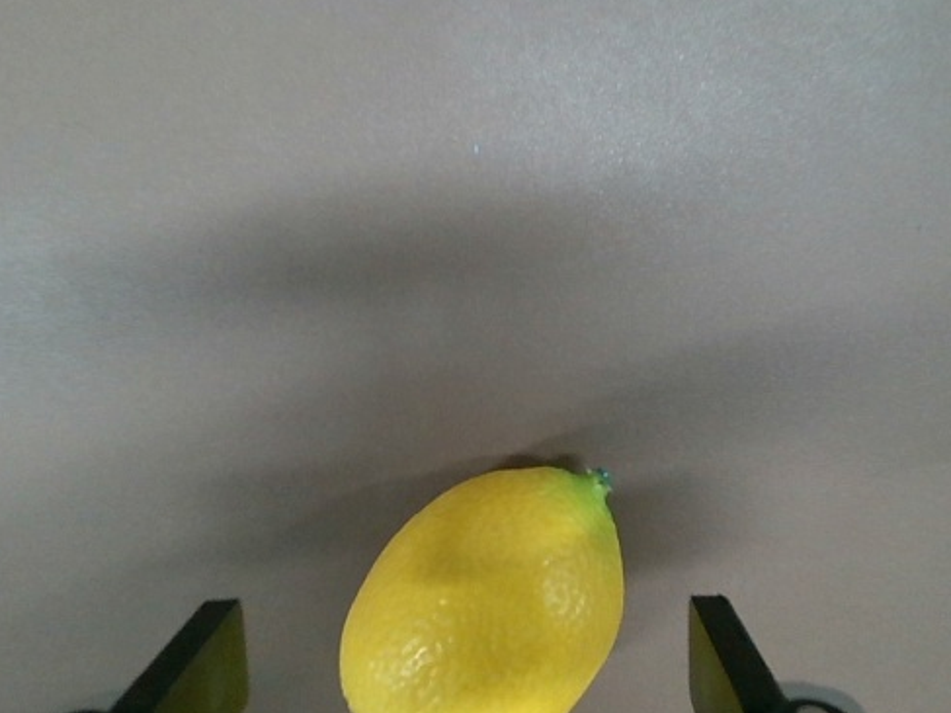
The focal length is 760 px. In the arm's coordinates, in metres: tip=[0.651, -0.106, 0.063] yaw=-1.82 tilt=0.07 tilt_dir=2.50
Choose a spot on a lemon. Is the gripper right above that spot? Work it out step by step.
Lemon: pixel (485, 614)
Going straight down, the gripper lands at: (475, 560)
Offset right in the image ~ 0.003 m
Offset up in the image ~ -0.011 m
Image right, in the arm's axes = (cos(yaw), sin(yaw)) = (cos(-1.82), sin(-1.82)) = (-0.247, -0.969)
Image up, in the arm's axes = (-sin(yaw), cos(yaw)) = (0.969, -0.247)
Move = offset right * image right + offset up * image up = 0.003 * (-0.247, -0.969) + (-0.011) * (0.969, -0.247) = (-0.011, 0.000) m
Target = tip + move = (0.651, -0.106) + (-0.011, 0.000) = (0.640, -0.106) m
Distance to move = sqrt((-0.011)**2 + 0.000**2) = 0.011 m
Lined up (within 0.02 m)? 0.011 < 0.02, so yes
